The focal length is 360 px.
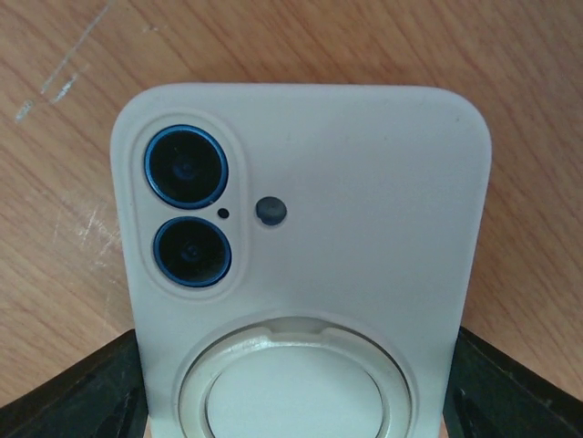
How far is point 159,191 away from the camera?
0.067m

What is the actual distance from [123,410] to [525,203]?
3.44 inches

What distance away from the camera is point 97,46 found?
68 mm

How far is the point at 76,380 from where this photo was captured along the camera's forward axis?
6.2cm

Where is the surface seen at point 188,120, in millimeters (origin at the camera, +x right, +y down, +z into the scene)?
(-18, -17, 63)

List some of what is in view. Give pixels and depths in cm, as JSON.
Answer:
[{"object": "white phone case", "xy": [301, 229], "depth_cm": 6.9}]

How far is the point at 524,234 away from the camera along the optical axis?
7.9cm

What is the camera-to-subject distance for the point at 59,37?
0.223 ft

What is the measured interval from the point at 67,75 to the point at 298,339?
70mm

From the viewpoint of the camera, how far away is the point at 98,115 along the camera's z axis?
0.238 feet

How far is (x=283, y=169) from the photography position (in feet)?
0.214

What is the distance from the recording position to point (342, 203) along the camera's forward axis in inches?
2.64

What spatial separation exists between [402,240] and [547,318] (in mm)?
48

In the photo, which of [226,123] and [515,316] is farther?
[515,316]

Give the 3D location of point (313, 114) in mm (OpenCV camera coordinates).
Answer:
(4, -19, 63)

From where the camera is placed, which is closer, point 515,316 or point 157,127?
point 157,127

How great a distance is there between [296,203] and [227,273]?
0.020 metres
